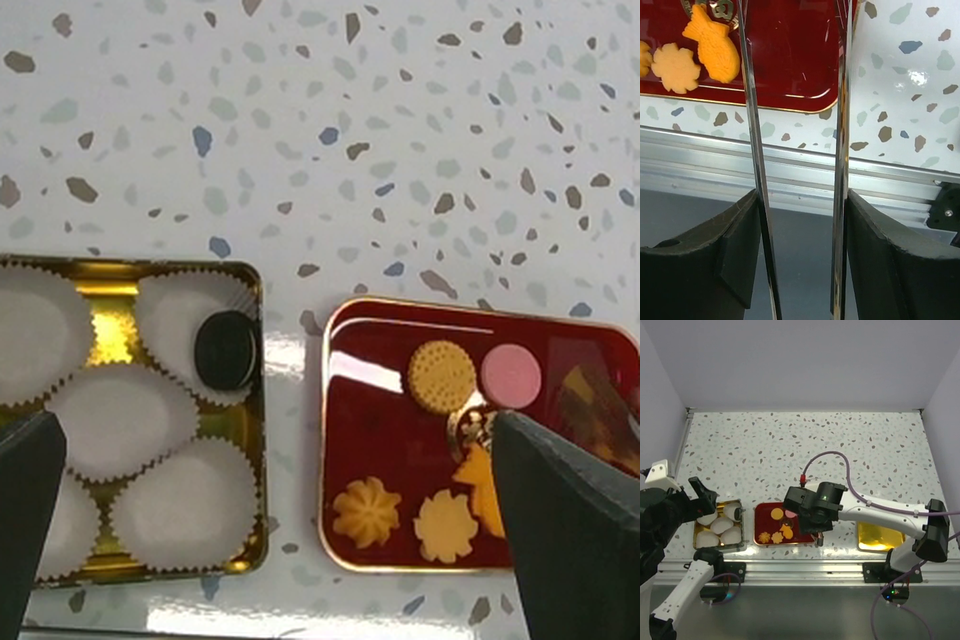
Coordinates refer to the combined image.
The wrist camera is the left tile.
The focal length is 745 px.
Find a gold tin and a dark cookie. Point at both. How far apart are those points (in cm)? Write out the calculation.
Gold tin: pixel (103, 338), depth ≈ 42.0 cm
Dark cookie: pixel (223, 347), depth ≈ 43.1 cm
Gap in the image plane ≈ 6.7 cm
Depth gap = 43.1 - 42.0 = 1.1 cm
Total distance = √(gap in the image plane² + depth gap²) = √(6.7² + 1.1²) = 6.8 cm
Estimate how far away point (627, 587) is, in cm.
8.7
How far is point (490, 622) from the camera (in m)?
0.473
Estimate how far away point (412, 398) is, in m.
0.487
